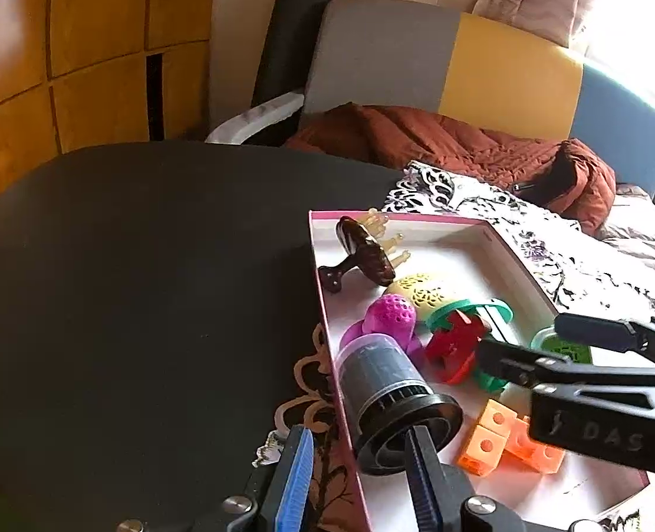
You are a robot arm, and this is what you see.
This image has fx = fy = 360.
Which object, the black round table seen at (129, 294) or the grey-black cylinder seen at (387, 387), has more distance to the camera? Answer in a sentence.
Comparing the grey-black cylinder seen at (387, 387) and the black round table seen at (129, 294), the more distant object is the black round table.
Which is nearer in depth, the point at (142, 289) or the point at (506, 455)? Answer in a sentence.
Of the two, the point at (142, 289) and the point at (506, 455), the one nearest the camera is the point at (506, 455).
Which is nearer in depth, the point at (490, 446) or the point at (213, 286)? Answer in a sentence.
Of the point at (490, 446) and the point at (213, 286), the shallower in depth is the point at (490, 446).
I wonder if the point at (645, 196) is further away from the camera than the point at (178, 329).
Yes
Give me the depth of the point at (118, 420). Answer in a sentence.
Along the camera's viewing axis, the point at (118, 420) is 18.6 cm out.
Determine the distance from the point at (645, 196) to the black round table seen at (129, 294). Answer in a sentence.
The Euclidean distance from the point at (645, 196) to the black round table seen at (129, 294) measures 123.9 cm.
Let me check the distance from the grey-black cylinder seen at (387, 387) to the point at (142, 289). Answer in a sentence.
Between the grey-black cylinder seen at (387, 387) and the point at (142, 289), the distance is 22.4 cm.
